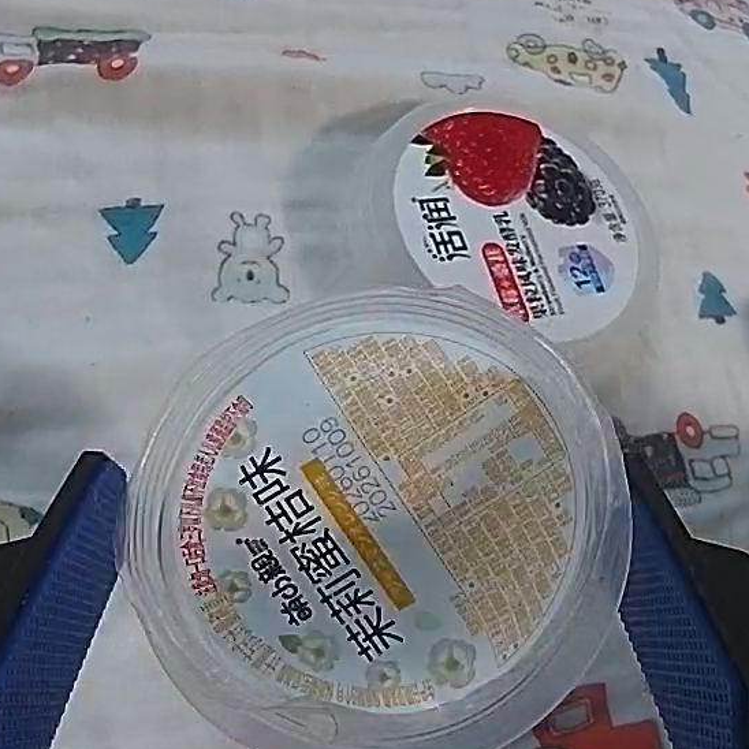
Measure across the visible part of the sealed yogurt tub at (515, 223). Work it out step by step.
True span ≈ 8.5 cm
Edges: (384, 147), (651, 292)
Span in the image = sqrt((651 - 384)^2 + (292 - 147)^2) = 304 px
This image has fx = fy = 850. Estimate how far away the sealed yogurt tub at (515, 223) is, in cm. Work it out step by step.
Distance = focal length * true span / span in the image = 850 * 8.5 / 304 = 23.8 cm
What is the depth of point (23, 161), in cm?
21.2
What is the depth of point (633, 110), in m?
0.29
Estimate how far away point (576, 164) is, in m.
0.25
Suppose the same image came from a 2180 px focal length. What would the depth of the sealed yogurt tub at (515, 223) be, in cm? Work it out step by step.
Distance = focal length * true span / span in the image = 2180 * 8.5 / 304 = 61.0 cm
